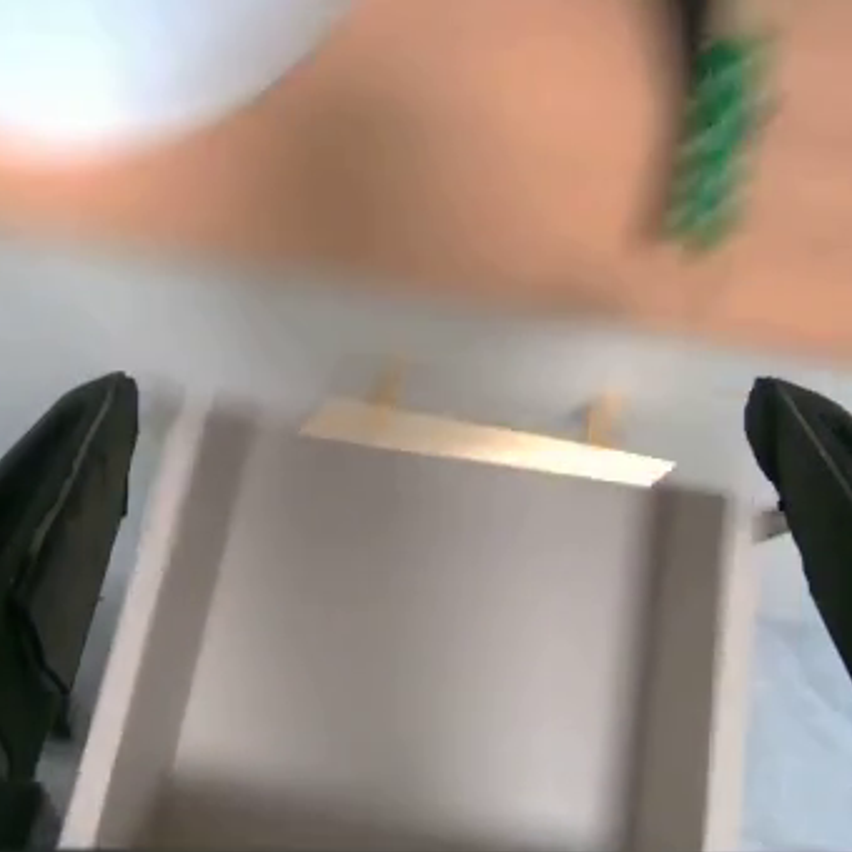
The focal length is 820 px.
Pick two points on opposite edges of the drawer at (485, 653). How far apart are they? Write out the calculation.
True size: about 36.3 cm
Opposite edges: (118, 624), (745, 674)
Apparent size = sqrt((745 - 118)^2 + (674 - 624)^2) = 629 px
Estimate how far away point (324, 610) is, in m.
0.613
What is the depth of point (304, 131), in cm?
24.7
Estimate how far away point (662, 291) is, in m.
0.240
